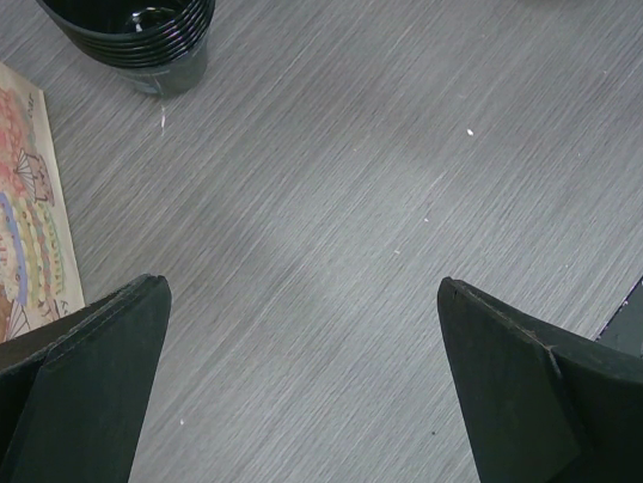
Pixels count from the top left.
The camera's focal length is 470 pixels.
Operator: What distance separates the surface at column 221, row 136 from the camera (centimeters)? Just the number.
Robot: 35.1
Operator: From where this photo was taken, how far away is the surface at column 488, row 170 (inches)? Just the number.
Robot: 14.9
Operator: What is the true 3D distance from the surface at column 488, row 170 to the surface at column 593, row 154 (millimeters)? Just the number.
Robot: 96
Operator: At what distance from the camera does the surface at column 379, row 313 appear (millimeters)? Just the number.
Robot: 364
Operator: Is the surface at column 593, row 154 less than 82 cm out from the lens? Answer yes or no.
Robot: yes
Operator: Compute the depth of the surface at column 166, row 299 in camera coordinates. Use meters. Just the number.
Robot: 0.150
